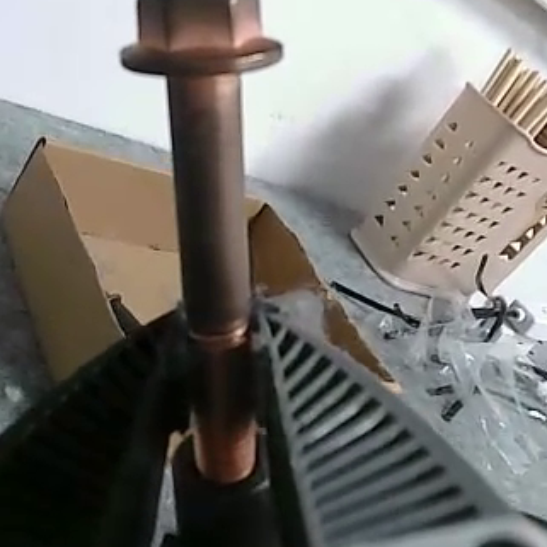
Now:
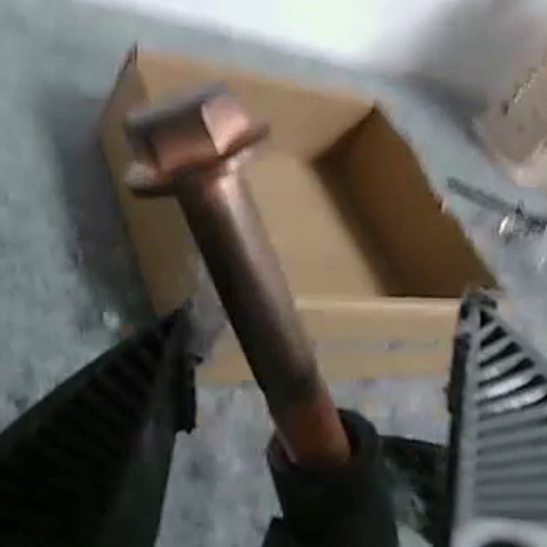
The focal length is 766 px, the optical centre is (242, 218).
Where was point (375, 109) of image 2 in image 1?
[266, 205]
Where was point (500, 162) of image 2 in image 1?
[377, 269]
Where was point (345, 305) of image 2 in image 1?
hidden
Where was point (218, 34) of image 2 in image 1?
[118, 138]
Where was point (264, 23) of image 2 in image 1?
[162, 130]
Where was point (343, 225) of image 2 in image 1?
hidden
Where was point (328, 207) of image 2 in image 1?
hidden
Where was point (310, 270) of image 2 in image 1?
hidden
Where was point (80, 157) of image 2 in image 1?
out of view
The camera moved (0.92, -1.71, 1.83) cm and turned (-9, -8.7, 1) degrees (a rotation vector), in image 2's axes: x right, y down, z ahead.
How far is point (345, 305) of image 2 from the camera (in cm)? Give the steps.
Same point in image 1: hidden, so can't triangulate
Depth ~ 28.0 cm
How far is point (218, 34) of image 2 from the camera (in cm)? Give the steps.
Same point in image 1: (118, 138)
Lens distortion: small
With the camera's turn undone = (118, 138) rotated by (9, 8.7, -1) degrees = (231, 16)
Shift in y = 16 - 34 = -18 px
Pixels from centre = 16 - 218 = -202 px
Depth = (focal length * move down - pixels from centre * move ahead) / shift = (766 * (-1.71) - (-202) * 1.83) / (-18) = (-1309.86 - (-369.66)) / (-18) = -940.2 / (-18) = 52.2 cm
